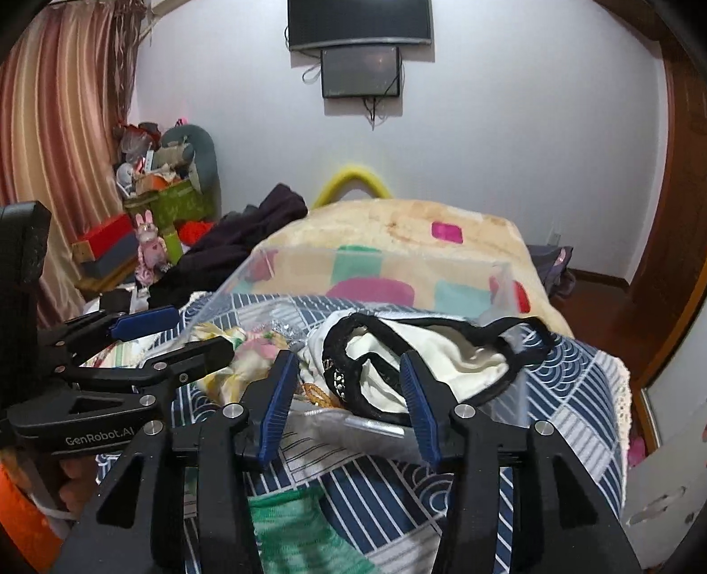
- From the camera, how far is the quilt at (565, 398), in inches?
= 6.8
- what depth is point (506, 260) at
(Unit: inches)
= 24.1
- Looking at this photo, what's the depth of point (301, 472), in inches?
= 6.8
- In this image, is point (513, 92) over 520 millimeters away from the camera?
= yes
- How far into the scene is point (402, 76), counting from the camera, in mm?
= 1091
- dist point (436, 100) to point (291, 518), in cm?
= 156.4
